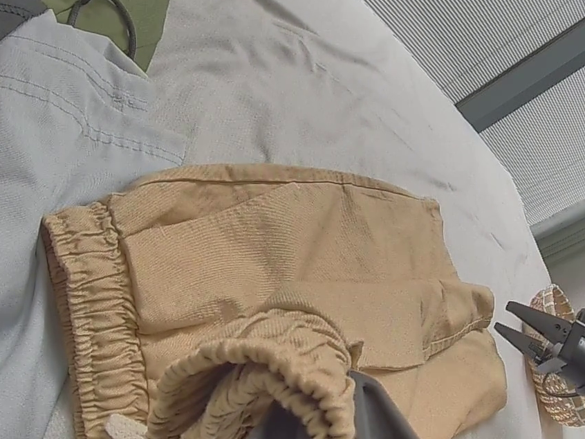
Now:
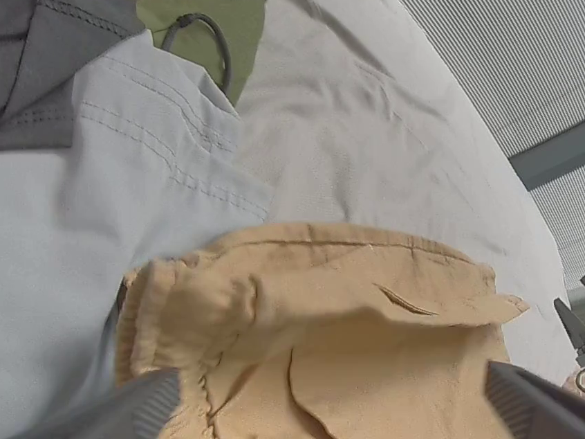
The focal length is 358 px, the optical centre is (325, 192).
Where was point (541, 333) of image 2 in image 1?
[501, 261]
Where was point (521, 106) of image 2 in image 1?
[468, 55]
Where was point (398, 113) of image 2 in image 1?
[321, 64]
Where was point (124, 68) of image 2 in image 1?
[29, 43]
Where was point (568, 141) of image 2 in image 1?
[510, 80]
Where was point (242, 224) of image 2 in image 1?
[156, 169]
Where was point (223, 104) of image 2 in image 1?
[130, 68]
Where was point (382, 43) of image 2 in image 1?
[303, 1]
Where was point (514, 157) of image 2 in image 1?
[462, 102]
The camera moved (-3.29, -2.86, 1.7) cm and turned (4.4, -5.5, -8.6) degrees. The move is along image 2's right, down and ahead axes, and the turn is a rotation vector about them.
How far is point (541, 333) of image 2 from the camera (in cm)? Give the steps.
Match in image 1: (501, 261)
Lens distortion: too large to triangulate
Estimated depth ~ 63.0 cm
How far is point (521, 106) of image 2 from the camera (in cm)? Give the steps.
Match in image 1: (468, 55)
Lens distortion: too large to triangulate
Estimated depth ~ 124.3 cm
